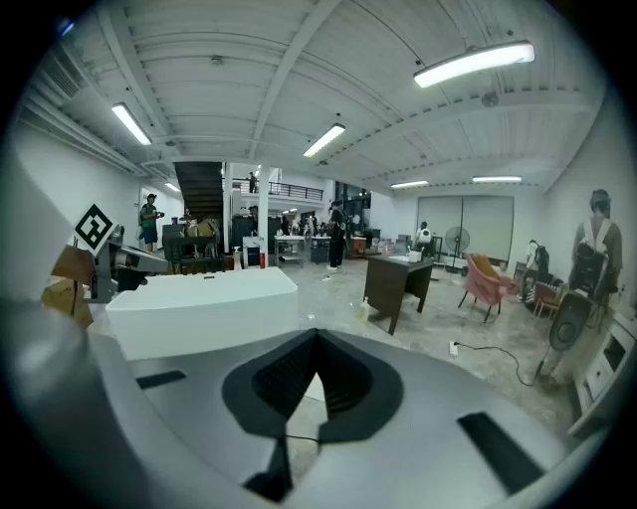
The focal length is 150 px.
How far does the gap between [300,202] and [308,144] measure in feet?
10.839

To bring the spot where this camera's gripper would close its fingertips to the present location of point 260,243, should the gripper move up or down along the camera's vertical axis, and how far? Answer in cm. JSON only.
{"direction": "up", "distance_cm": 33.8}

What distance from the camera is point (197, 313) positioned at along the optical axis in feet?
2.514

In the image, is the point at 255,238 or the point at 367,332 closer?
the point at 367,332

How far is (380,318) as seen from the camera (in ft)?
5.481

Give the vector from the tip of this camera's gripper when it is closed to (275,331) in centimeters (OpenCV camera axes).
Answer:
(-34.4, 53.1, 95.1)

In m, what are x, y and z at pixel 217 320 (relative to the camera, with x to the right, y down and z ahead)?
(-0.684, 0.429, 0.833)

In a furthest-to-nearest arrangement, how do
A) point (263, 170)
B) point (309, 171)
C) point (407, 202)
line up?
point (407, 202) → point (309, 171) → point (263, 170)

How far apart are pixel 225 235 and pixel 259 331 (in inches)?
128.02

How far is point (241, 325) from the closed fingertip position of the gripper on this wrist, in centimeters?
106.8

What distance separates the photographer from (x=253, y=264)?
10.369ft

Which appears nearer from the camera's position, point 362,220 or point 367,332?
point 367,332

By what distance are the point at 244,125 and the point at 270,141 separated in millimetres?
729

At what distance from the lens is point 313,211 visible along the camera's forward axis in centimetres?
627.6

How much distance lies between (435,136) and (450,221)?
330.9 cm

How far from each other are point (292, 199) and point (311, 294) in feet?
16.024

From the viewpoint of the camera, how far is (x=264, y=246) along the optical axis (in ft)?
10.816

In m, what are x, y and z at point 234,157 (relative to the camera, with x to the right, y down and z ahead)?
(-2.025, -2.319, 2.853)

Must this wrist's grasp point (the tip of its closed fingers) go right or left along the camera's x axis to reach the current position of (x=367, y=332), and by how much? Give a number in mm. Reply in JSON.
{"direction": "right", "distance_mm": 500}

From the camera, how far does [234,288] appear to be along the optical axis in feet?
3.408

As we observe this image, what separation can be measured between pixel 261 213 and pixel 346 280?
252.8cm

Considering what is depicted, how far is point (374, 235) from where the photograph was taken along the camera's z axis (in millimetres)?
5953

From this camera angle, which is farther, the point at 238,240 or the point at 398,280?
the point at 238,240

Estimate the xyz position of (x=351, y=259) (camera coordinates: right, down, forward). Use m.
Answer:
(1.066, 0.135, 5.036)

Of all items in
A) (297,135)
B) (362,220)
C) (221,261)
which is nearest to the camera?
(297,135)

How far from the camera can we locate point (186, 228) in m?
2.768

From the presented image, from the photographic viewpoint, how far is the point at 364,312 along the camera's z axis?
5.178 ft
